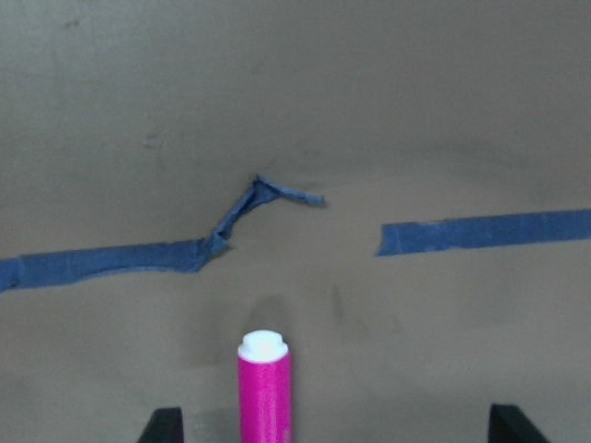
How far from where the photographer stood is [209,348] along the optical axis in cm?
16.3

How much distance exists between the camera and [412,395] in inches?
6.75

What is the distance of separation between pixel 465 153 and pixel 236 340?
94 mm

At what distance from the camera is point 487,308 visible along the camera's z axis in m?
0.17

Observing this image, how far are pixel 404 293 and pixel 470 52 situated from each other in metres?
0.08

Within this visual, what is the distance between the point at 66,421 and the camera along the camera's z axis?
0.525ft

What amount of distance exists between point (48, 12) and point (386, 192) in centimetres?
11.2

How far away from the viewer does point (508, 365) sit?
0.17m

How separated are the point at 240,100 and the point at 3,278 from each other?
8.8cm

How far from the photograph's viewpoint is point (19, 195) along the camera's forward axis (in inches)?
6.00

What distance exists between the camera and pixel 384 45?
16.0 cm

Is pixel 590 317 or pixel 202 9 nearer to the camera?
pixel 202 9

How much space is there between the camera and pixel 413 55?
161 mm

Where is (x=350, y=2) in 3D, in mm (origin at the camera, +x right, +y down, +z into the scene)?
(17, -66, 158)

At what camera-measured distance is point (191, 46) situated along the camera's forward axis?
0.15 metres

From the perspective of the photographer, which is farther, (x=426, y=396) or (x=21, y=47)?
(x=426, y=396)

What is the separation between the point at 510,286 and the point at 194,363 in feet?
0.35

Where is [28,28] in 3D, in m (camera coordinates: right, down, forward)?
(-0.076, -0.055, 0.149)

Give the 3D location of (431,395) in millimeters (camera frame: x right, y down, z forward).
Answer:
(45, 58, 172)

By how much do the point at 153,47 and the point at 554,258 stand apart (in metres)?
0.14
